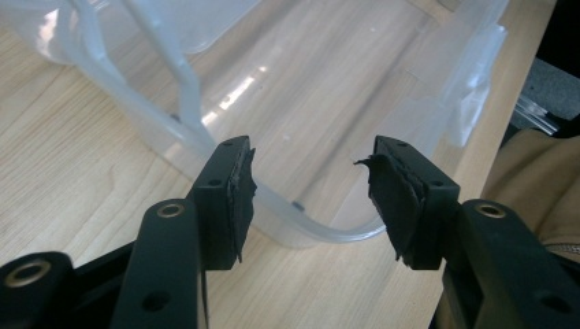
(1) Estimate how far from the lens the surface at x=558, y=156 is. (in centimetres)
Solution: It's about 30.8 centimetres away.
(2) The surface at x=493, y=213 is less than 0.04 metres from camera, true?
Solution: no
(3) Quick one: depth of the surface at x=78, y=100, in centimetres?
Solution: It's roughly 23.2 centimetres from the lens.
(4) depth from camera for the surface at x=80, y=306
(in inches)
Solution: Depth: 2.4 inches.
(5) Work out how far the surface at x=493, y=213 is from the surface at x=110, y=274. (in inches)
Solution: It's about 3.7 inches.
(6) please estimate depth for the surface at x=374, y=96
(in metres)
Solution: Looks like 0.281 metres.
